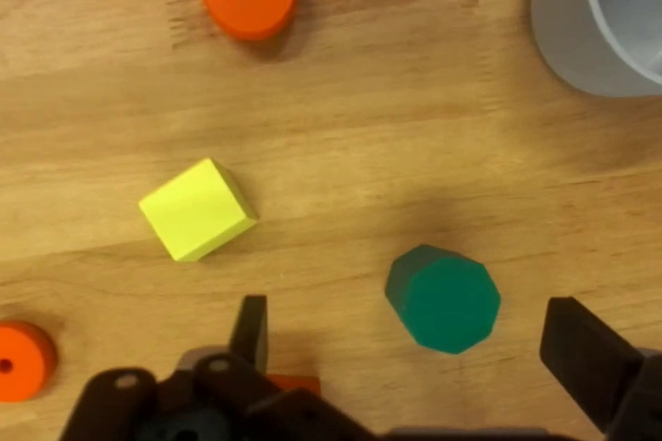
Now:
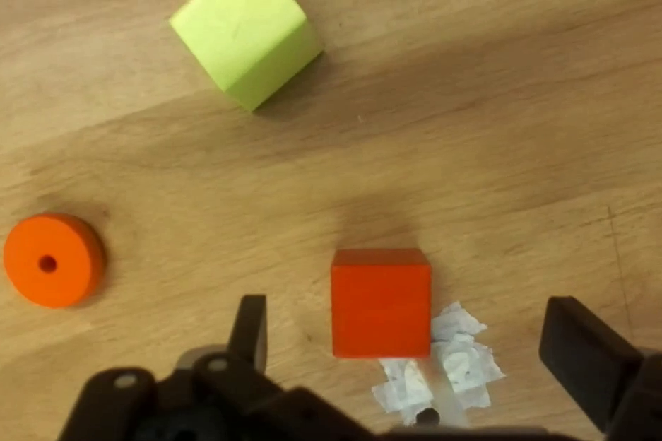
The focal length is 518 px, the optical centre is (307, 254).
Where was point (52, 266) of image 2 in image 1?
[8, 368]
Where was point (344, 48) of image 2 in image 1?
[275, 221]
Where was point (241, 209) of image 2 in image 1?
[179, 333]
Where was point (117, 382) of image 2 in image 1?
on the gripper
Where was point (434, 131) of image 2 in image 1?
[338, 291]
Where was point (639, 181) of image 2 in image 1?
[483, 344]
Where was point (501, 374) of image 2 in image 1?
out of view
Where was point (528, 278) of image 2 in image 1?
[399, 408]
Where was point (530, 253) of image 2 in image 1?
[401, 389]
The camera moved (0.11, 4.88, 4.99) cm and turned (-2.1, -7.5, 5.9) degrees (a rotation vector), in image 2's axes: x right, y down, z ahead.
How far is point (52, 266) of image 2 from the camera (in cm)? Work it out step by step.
In image 1: (8, 368)
Lens distortion: small
Without the rotation = (8, 368) rotated by (2.1, 7.5, -5.9) degrees = (105, 367)
Disparity in y = 367 − 266 = 101 px
Pixels from centre = 367 − 254 = 113 px
Depth = (focal length × move down − pixels from centre × move ahead) ÷ disparity = (518 × 4.88 − 113 × 4.99) ÷ 101 = (2527.84 − 563.87) ÷ 101 = 1963.97 ÷ 101 = 19.4 cm
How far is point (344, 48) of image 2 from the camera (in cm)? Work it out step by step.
In image 1: (275, 221)
Lens distortion: small
Without the rotation = (275, 221) rotated by (2.1, 7.5, -5.9) degrees = (339, 202)
Disparity in y = 202 − 48 = 154 px
Pixels from centre = 202 − 254 = -52 px
Depth = (focal length × move down − pixels from centre × move ahead) ÷ disparity = (518 × 4.88 − (-52) × 4.99) ÷ 154 = (2527.84 − (-259.48)) ÷ 154 = 2787.32 ÷ 154 = 18.1 cm
